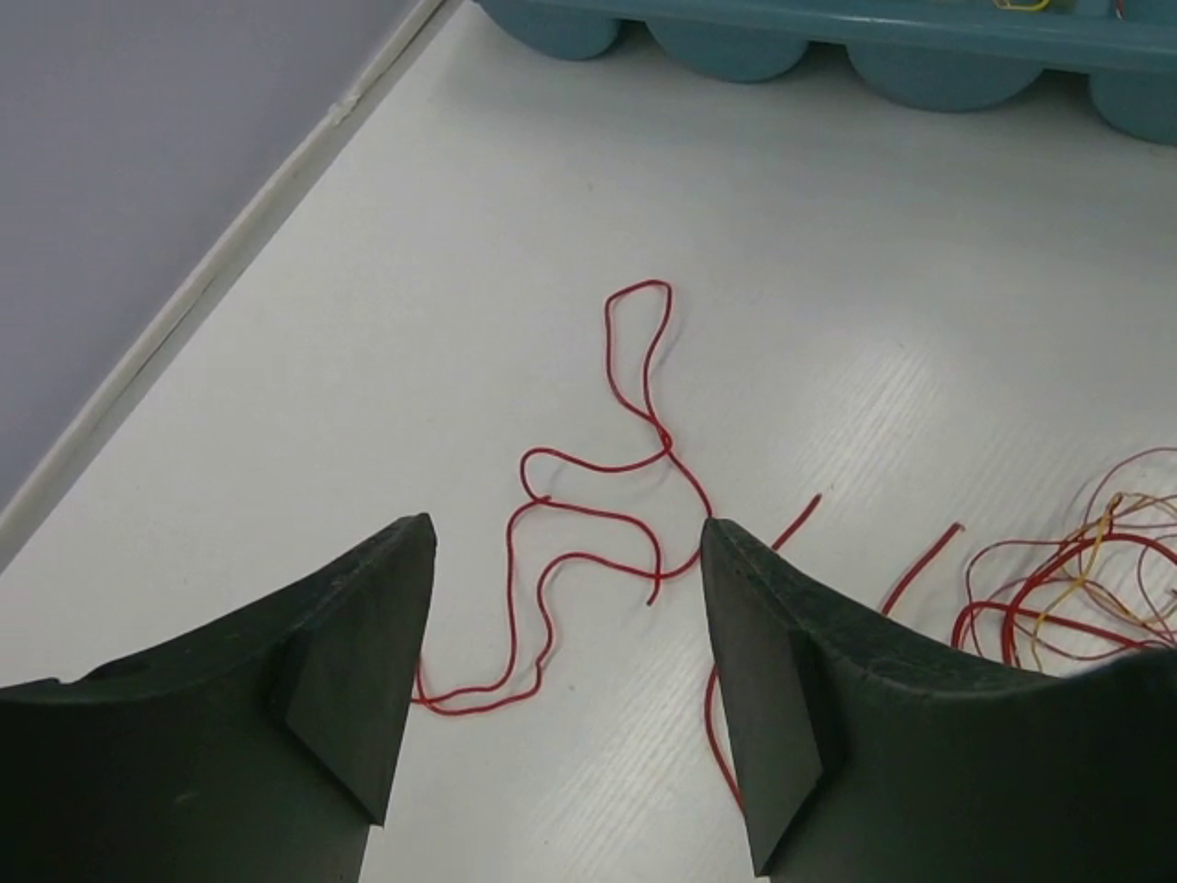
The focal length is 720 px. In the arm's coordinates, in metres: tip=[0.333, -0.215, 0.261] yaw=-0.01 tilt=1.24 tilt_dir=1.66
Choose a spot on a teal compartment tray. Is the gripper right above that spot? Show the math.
Teal compartment tray: at (929, 54)
Where the gripper would land: (716, 632)
Offset right in the image ≈ 0.136 m
Offset up in the image ≈ 0.275 m
Image right, in the arm's axes = (cos(yaw), sin(yaw)) = (cos(-0.01), sin(-0.01)) = (1.000, -0.010)
Image up, in the arm's axes = (-sin(yaw), cos(yaw)) = (0.010, 1.000)
Move = offset right × image right + offset up × image up = 0.136 × (1.000, -0.010) + 0.275 × (0.010, 1.000) = (0.139, 0.274) m
New position = tip + move = (0.333, -0.215) + (0.139, 0.274) = (0.472, 0.059) m
Distance to move = √(0.139² + 0.274²) = 0.307 m
Lined up (within 0.02 m)? 0.307 ≥ 0.02, so no
